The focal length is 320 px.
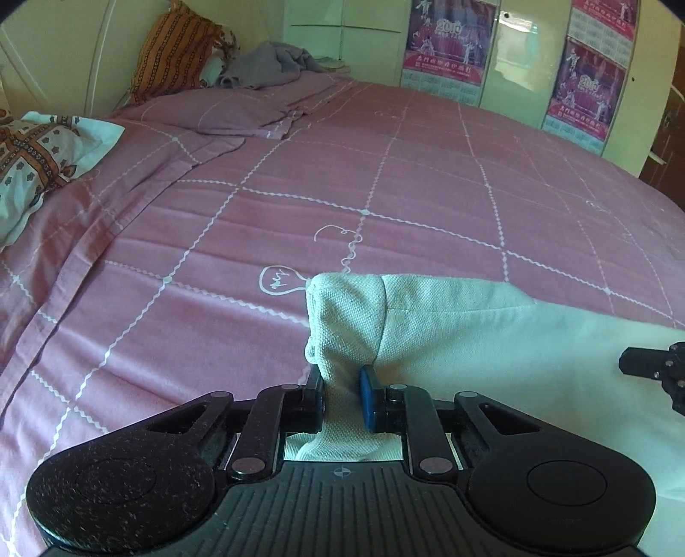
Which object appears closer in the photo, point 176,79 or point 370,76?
point 176,79

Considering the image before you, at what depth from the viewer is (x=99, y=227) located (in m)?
0.28

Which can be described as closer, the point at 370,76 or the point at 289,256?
the point at 289,256

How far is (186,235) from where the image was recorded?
0.29 meters

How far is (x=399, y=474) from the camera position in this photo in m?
0.06

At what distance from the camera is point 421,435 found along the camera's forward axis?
0.240ft

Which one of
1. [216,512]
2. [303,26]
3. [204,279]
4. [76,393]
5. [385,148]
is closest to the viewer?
[216,512]

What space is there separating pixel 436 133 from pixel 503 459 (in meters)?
0.60

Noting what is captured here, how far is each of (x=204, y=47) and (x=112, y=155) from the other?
19.16 inches

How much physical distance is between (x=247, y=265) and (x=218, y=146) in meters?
0.26

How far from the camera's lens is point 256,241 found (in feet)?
0.94

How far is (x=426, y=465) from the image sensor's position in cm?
6.3

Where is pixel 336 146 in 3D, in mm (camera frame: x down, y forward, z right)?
(-219, 434, -7)

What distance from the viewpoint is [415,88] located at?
1.28m

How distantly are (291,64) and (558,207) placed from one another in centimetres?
74.1

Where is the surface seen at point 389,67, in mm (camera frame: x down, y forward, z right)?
(-1093, 1243, 233)

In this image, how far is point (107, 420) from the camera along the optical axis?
167mm

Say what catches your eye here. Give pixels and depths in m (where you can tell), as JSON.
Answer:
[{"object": "patterned white-and-brown pillow", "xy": [39, 159]}, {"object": "small light-bulb doodle", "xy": [281, 281], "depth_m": 0.258}, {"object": "pink pillow", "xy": [214, 112], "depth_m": 0.457}, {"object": "crumpled grey cloth", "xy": [274, 64], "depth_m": 0.656}, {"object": "orange striped cushion", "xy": [176, 47], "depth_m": 0.488}, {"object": "cream wardrobe doors", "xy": [510, 64], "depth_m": 1.055}]
